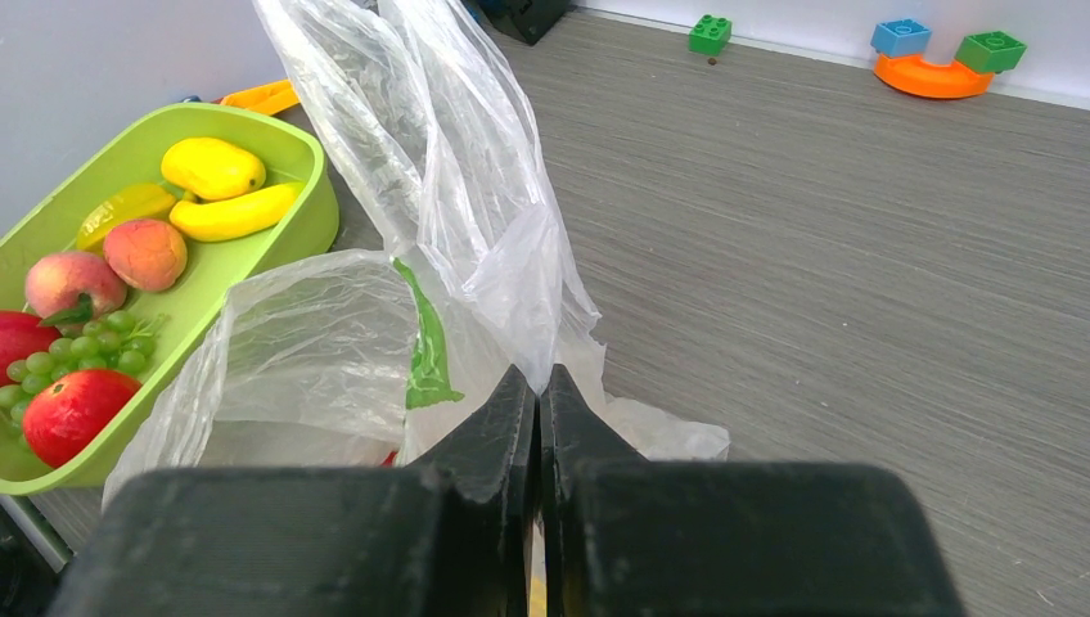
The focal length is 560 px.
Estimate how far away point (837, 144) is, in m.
0.48
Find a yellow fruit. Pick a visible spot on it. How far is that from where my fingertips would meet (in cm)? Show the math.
Where the fingertips would meet: at (536, 373), depth ≈ 14.9 cm
Yellow fruit: at (210, 166), depth ≈ 55.3 cm
Forward = object depth - fingertip depth = 55.3 - 14.9 = 40.4 cm
Right of the fingertips ≈ -33.6 cm
Down from the fingertips ≈ -16.1 cm
Total distance = √(forward² + right² + down²) = √(40.4² + (-33.6)² + (-16.1)²) = 55.0 cm
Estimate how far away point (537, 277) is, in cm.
13.3
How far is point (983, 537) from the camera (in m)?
0.32
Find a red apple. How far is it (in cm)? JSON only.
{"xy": [77, 405], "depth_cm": 40.5}
